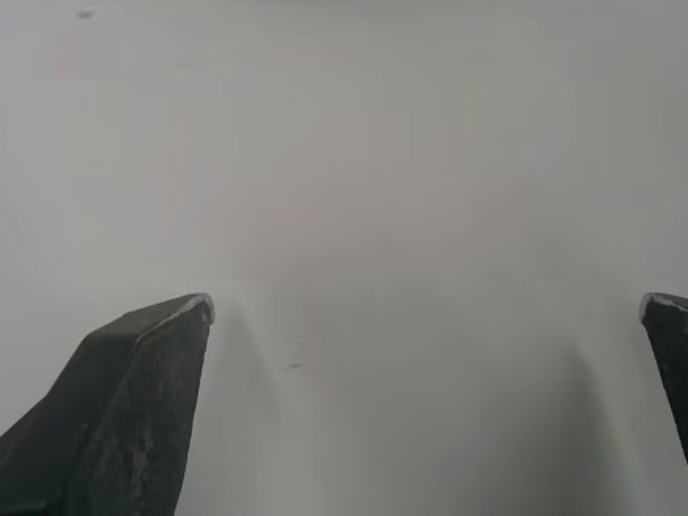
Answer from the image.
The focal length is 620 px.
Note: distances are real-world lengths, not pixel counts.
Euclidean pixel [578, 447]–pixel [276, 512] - 2 inches
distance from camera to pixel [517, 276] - 5 inches
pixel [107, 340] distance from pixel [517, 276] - 3 inches
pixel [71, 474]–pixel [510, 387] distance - 3 inches
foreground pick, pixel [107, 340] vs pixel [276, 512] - pixel [107, 340]
